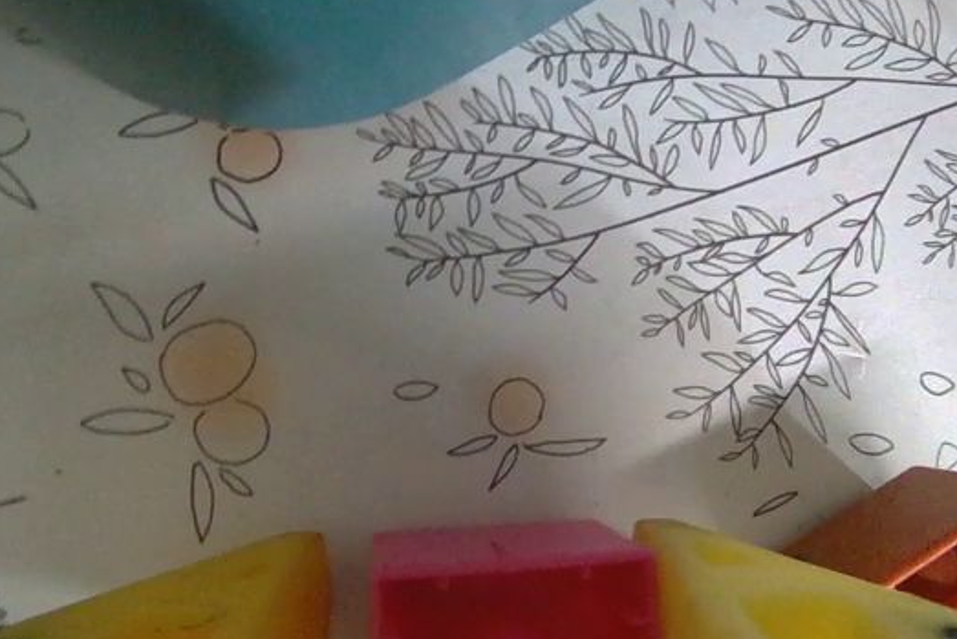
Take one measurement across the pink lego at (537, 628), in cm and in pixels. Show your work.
Real size: about 3.2 cm
Edge pixels: (374, 628), (661, 628)
Apparent size = 661 - 374 = 287 px
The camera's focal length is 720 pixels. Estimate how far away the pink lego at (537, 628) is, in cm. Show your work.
Depth = focal length * real size / apparent size = 720 * 3.2 / 287 = 8.0 cm
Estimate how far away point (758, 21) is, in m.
0.116
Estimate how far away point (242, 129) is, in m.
0.101
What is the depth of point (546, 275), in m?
0.105
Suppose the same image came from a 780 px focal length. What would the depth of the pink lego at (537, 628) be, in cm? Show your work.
Depth = focal length * real size / apparent size = 780 * 3.2 / 287 = 8.7 cm
